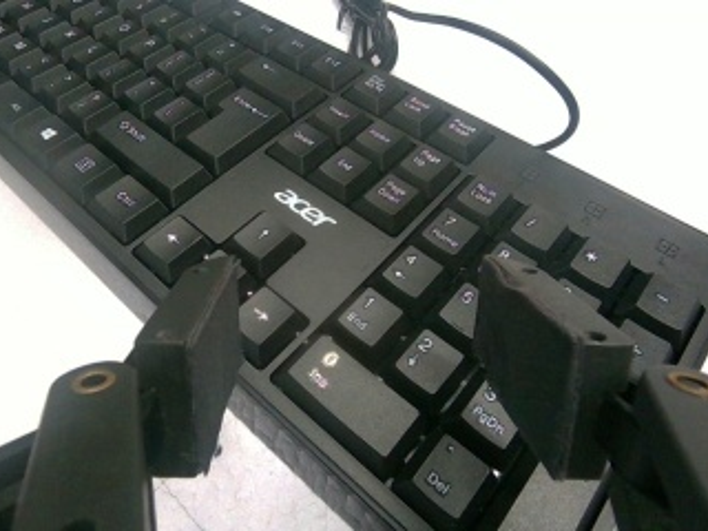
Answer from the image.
Please estimate how far the keyboard @ column 302, row 209 lies from the point at column 67, row 193. Answer: Straight line: 7.9 cm.
Which one is closer up, the point at column 361, row 410 or the keyboard @ column 302, row 209? Answer: The point at column 361, row 410 sits closer.
From the camera's point of view, is the point at column 209, row 105 more than 40 cm away? Answer: no
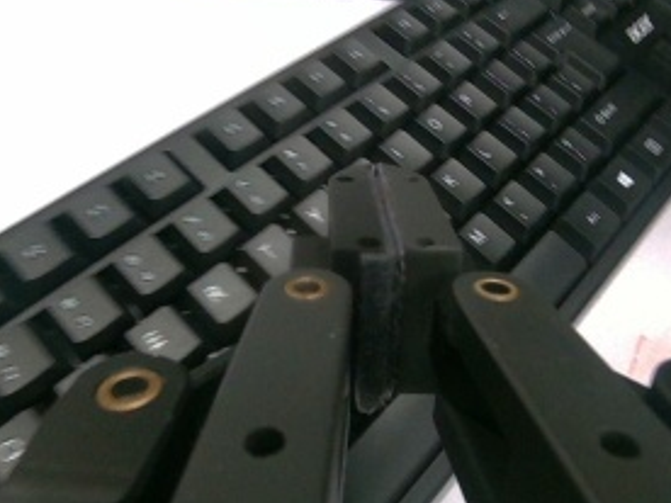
Please estimate how far the keys @ column 188, row 227 lies from the point at column 385, row 436. Answer: Straight line: 7.6 cm.
Which one is closer up, the point at column 402, row 453 or the point at column 519, row 71? Answer: The point at column 402, row 453 sits closer.
From the camera's point of view, is the keys @ column 188, row 227 more than 11 cm away? Answer: yes
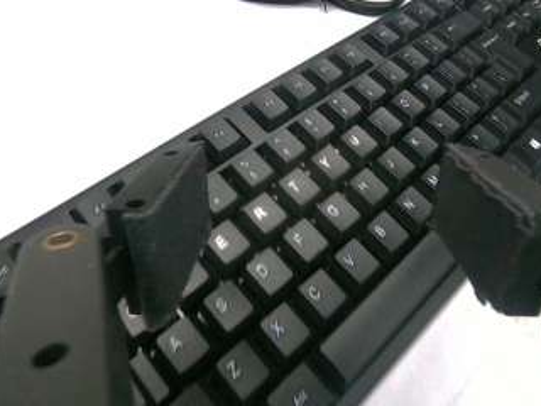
Please estimate how far the point at column 308, row 159 lies from the letter keys @ column 328, row 161. Answer: Straight line: 0.9 cm.
Which one is closer up, the point at column 305, row 205 or the point at column 418, row 117? Answer: The point at column 305, row 205 sits closer.
From the camera's point of view, is the letter keys @ column 328, row 161 more than 30 cm away? Answer: no
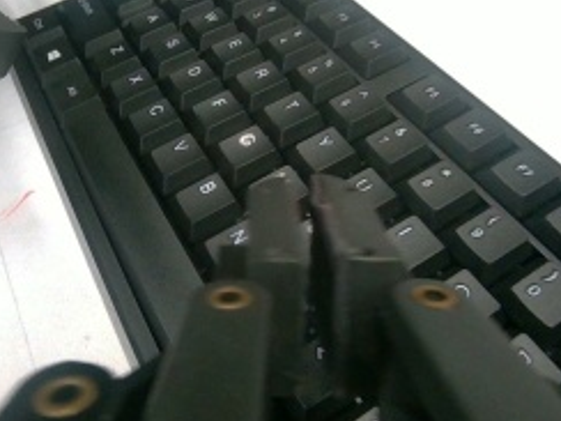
Please estimate how far the point at column 419, row 226 lies from the point at column 212, row 175. Answer: Straight line: 6.0 cm.
Which one is closer up, the point at column 113, row 100 or the point at column 283, row 403? Answer: The point at column 283, row 403 sits closer.
From the camera's point of view, is the point at column 419, row 226 more than 8 cm away? Answer: yes
